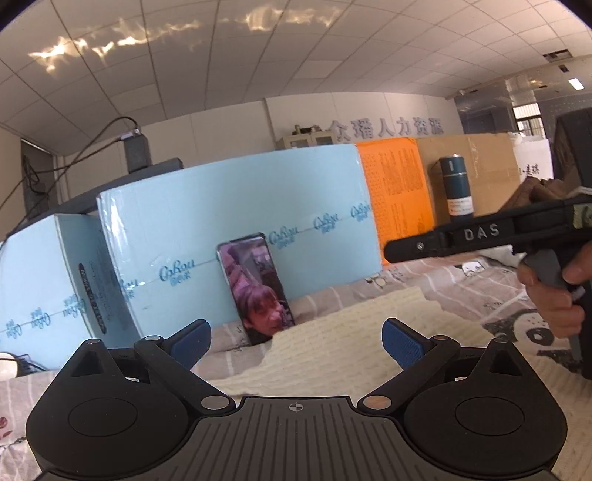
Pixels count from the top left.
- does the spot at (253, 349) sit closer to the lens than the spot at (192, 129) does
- yep
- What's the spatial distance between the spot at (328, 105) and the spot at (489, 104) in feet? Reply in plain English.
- My estimate is 12.2 ft.
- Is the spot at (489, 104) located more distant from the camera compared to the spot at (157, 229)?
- yep
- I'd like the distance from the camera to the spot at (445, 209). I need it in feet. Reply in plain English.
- It's roughly 2.1 ft from the lens.
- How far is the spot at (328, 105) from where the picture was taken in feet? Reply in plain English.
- Its depth is about 13.7 ft.
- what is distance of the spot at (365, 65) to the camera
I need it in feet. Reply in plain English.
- About 10.5 ft from the camera.
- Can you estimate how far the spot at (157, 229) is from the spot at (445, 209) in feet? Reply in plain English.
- That's roughly 2.1 ft.
